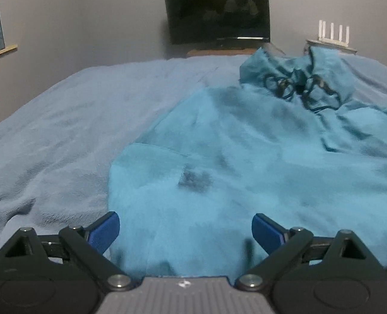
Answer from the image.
Question: Now determine: the point at 333,140 or the light blue blanket at 44,130, which is farther from the camera? Answer in JSON.
Answer: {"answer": "light blue blanket at 44,130"}

Question: hey which is further back, the teal hooded garment at 254,154 or the point at 295,25
Answer in JSON.
Answer: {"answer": "point at 295,25"}

Question: how far apart the teal hooded garment at 254,154 and the light blue blanket at 44,130
Answer in inches. Answer in JSON.
Answer: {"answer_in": 18.6}

Question: How much deeper does the point at 64,38 sit in the image than the point at 153,89? Answer in inches. Answer in JSON.
Answer: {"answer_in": 49.2}

